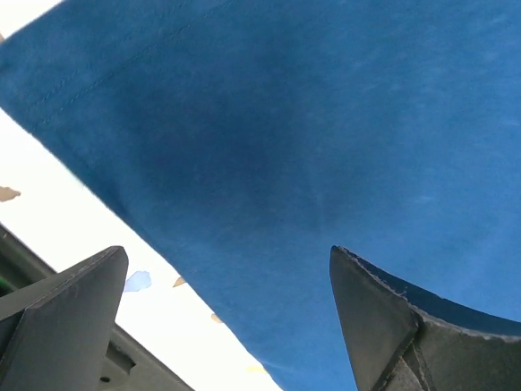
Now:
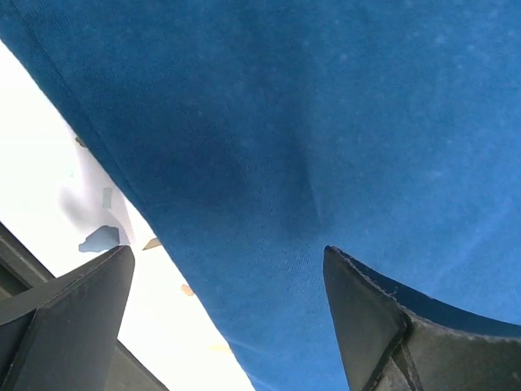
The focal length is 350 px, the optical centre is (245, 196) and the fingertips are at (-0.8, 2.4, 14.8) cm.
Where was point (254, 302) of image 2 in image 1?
[278, 326]
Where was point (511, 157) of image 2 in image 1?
[510, 169]
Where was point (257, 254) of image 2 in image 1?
[272, 283]
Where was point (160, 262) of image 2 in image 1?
[188, 297]
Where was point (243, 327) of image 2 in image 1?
[272, 349]
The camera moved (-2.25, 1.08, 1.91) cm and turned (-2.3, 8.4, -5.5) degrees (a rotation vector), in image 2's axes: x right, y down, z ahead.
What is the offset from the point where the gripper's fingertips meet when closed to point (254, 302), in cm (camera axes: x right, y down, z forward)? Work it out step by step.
Match in image 1: (278, 326)
Lens distortion: small
Corrected for the turn = (278, 326) rotated by (2.3, -8.4, 5.5) degrees = (215, 310)
Shift in x = 215 - 254 = -39 px
Pixels from centre = 215 - 245 = -30 px
Depth = (focal length × move right - pixels from centre × move ahead) / shift = (350 × (-2.25) - (-30) × 1.91) / (-39) = (-787.5 - (-57.3)) / (-39) = -730.2 / (-39) = 18.7 cm
Right of the camera = (x - centre x) × depth / focal length = (254 - 245) × 18.7 / 350 = 0.5 cm
Down from the camera = (y - centre y) × depth / focal length = (302 - 196) × 18.7 / 350 = 5.7 cm
From the fingertips = (right, down, depth) - fingertips = (0.5, 5.7, 18.7) - (-0.8, 2.4, 14.8) = (1.3, 3.3, 3.9) cm
Between the fingers? no
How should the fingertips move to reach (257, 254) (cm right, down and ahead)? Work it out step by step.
Match in image 1: (272, 283)
Lens distortion: small
Corrected for the turn = (272, 283) rotated by (2.3, -8.4, 5.5) degrees = (213, 268)
Shift in x = 213 - 257 = -44 px
Pixels from centre = 213 - 245 = -32 px
Depth = (focal length × move right - pixels from centre × move ahead) / shift = (350 × (-2.25) - (-32) × 1.91) / (-44) = (-787.5 - (-61.12)) / (-44) = -726.38 / (-44) = 16.5 cm
Right of the camera = (x - centre x) × depth / focal length = (257 - 245) × 16.5 / 350 = 0.6 cm
Down from the camera = (y - centre y) × depth / focal length = (254 - 196) × 16.5 / 350 = 2.7 cm
From the fingertips = (right, down, depth) - fingertips = (0.6, 2.7, 16.5) - (-0.8, 2.4, 14.8) = (1.4, 0.3, 1.7) cm
Between the fingers? maybe
